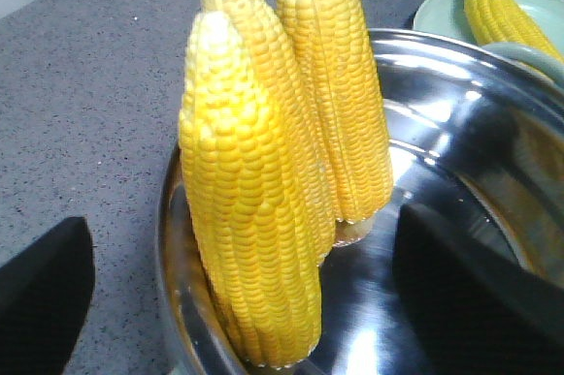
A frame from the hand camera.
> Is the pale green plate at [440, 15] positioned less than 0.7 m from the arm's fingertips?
Yes.
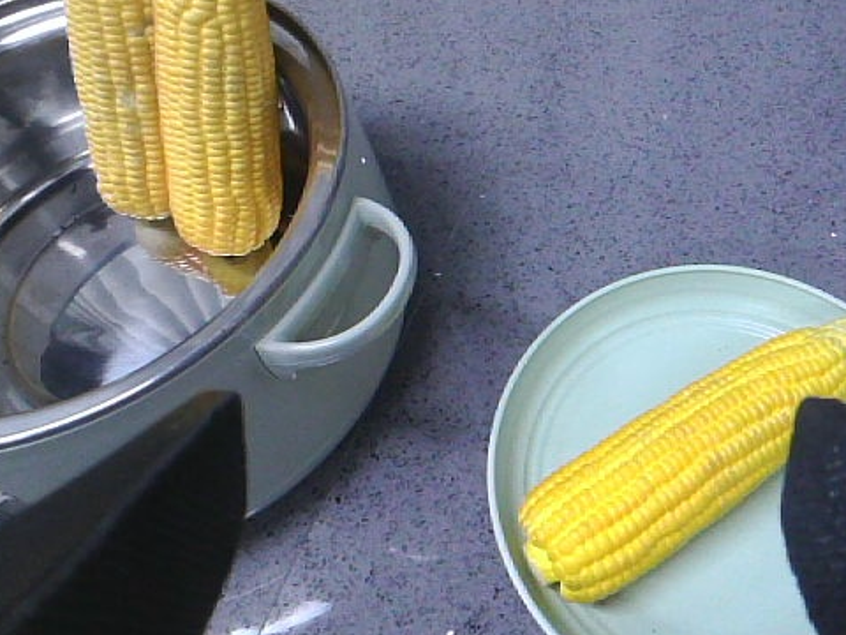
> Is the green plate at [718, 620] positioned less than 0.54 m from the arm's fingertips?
Yes.
